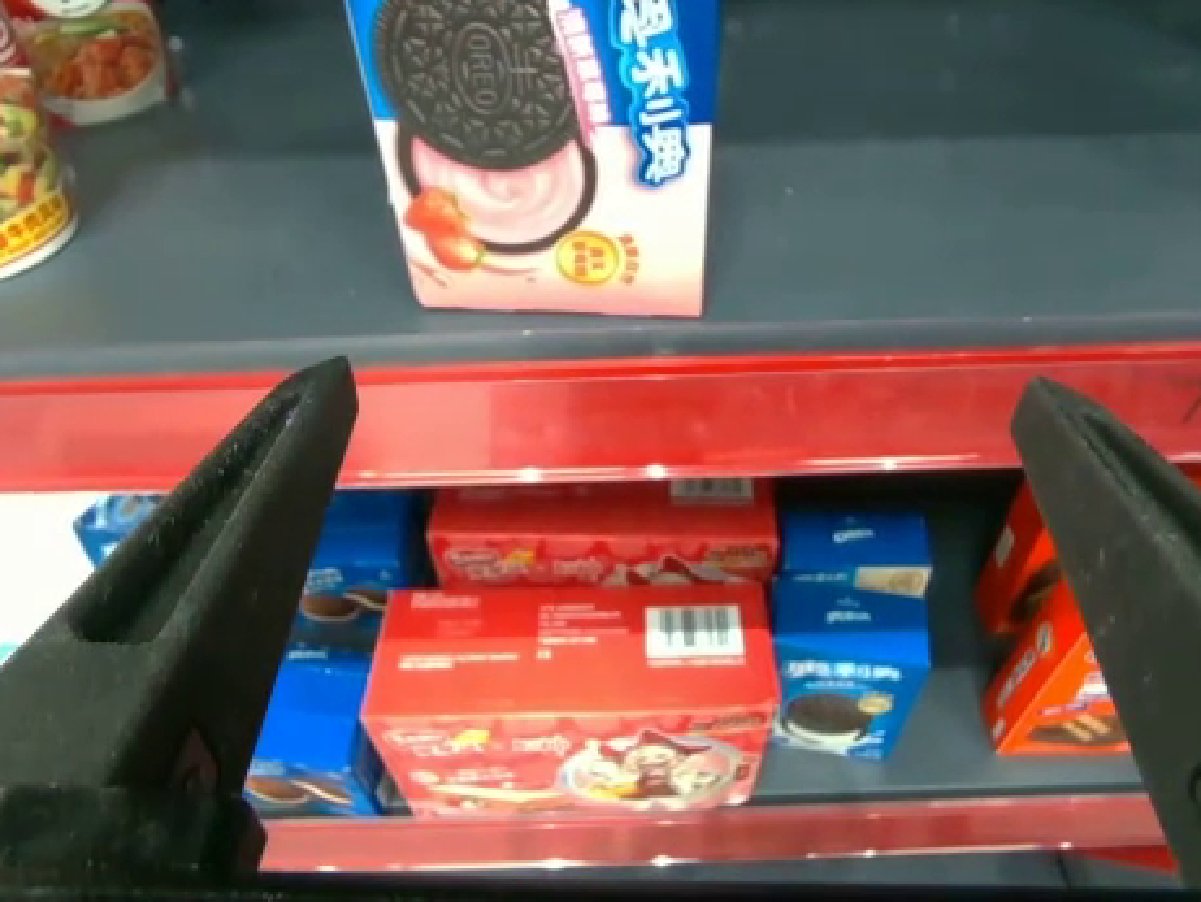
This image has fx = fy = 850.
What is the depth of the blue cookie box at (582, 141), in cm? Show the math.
True size: about 8.8 cm
Edges: (378, 141), (710, 141)
Size in pixels = 710 - 378 = 332 px
Distance from the camera = focal length * true size / size in pixels = 850 * 8.8 / 332 = 22.5 cm
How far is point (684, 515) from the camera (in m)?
0.506
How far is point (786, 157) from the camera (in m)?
0.343
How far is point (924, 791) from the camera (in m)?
0.566
